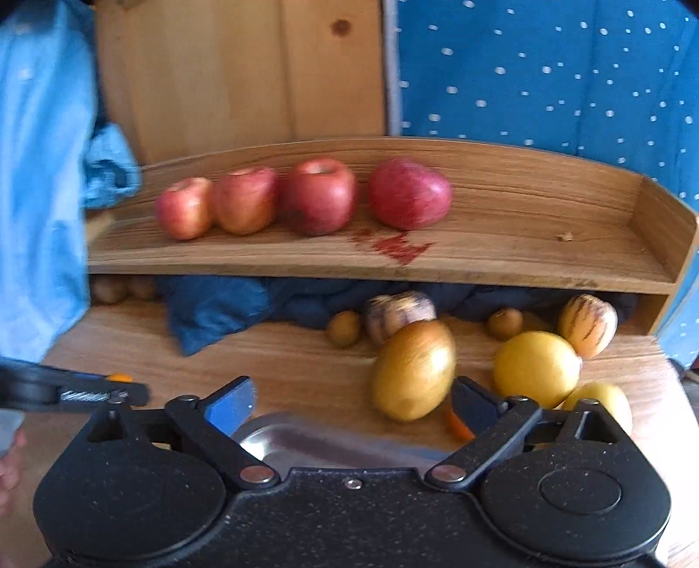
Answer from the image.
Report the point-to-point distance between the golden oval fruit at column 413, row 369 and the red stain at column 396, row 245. 10.9 centimetres.
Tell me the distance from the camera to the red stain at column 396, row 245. 25.6 centimetres.
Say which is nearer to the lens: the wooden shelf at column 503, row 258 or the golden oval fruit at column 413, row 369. The golden oval fruit.
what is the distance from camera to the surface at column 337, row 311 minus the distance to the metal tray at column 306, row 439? 8.3 centimetres.
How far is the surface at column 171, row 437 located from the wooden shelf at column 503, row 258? 24.2 centimetres.
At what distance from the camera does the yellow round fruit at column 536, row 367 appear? 18.3 centimetres.
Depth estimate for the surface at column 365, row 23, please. 21.0 centimetres.
